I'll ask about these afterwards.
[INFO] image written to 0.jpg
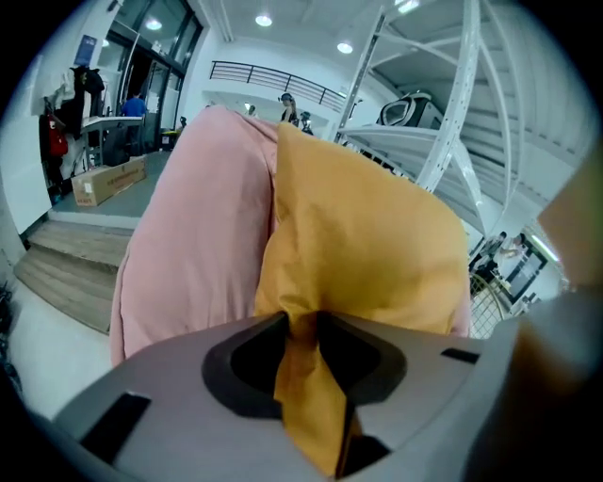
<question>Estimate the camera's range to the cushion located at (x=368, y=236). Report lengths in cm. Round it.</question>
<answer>9</answer>
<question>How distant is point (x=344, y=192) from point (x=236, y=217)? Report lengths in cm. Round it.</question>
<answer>11</answer>
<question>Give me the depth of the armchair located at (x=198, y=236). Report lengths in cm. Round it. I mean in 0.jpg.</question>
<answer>11</answer>
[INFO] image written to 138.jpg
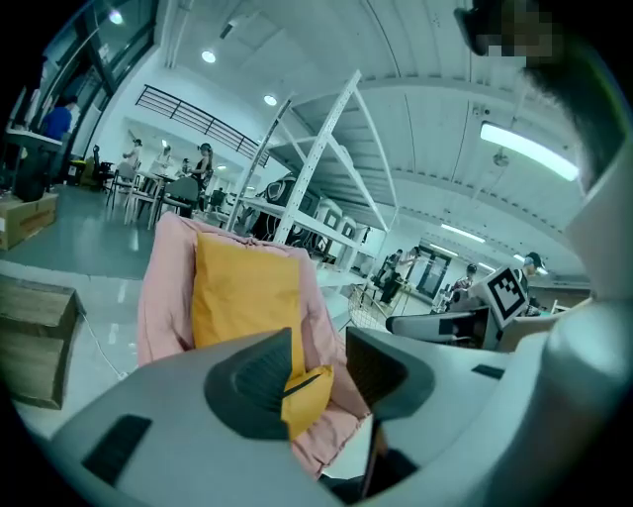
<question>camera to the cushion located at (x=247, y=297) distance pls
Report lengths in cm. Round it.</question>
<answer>37</answer>
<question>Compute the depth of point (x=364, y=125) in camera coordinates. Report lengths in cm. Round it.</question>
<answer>84</answer>
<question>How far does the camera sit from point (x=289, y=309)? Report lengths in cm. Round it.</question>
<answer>47</answer>
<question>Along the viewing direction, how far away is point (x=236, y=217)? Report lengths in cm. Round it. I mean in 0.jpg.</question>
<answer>14</answer>
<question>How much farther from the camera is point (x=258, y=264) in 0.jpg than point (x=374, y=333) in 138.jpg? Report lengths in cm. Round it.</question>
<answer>8</answer>
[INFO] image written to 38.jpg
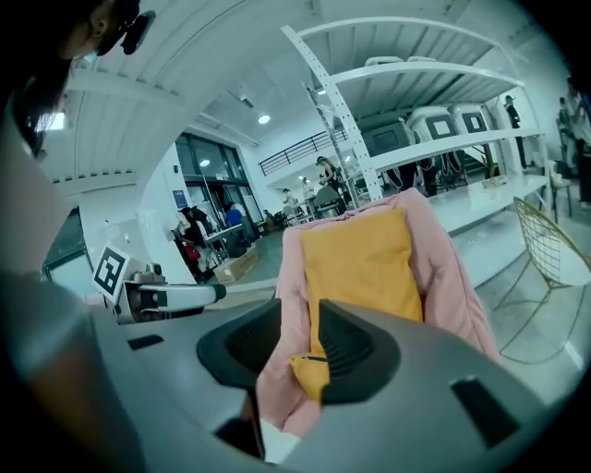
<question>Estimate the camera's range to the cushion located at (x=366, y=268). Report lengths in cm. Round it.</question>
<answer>37</answer>
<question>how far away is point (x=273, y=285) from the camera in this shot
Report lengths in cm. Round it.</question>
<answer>154</answer>
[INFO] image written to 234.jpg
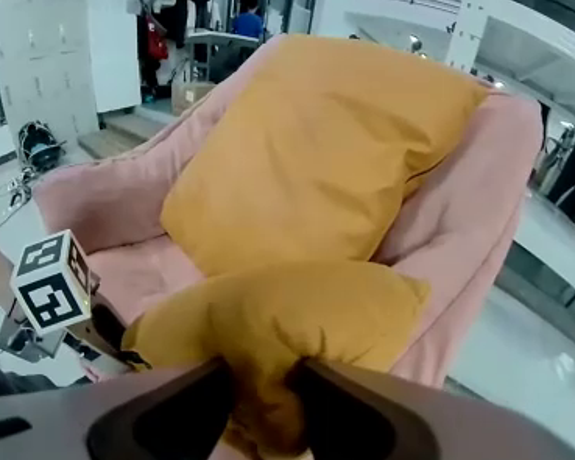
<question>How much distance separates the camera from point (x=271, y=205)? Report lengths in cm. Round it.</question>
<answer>32</answer>
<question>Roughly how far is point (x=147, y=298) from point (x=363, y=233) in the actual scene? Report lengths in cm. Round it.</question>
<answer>36</answer>
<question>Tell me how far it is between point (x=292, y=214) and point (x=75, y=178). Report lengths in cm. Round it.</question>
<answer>38</answer>
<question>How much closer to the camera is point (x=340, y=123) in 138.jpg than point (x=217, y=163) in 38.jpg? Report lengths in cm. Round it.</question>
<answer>323</answer>
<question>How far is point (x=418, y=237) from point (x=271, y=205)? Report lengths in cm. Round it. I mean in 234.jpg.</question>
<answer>21</answer>
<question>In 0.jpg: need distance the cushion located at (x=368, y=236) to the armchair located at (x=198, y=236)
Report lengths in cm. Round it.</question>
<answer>14</answer>
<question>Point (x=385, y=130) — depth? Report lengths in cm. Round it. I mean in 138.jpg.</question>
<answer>172</answer>
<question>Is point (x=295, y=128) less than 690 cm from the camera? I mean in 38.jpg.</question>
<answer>Yes.</answer>
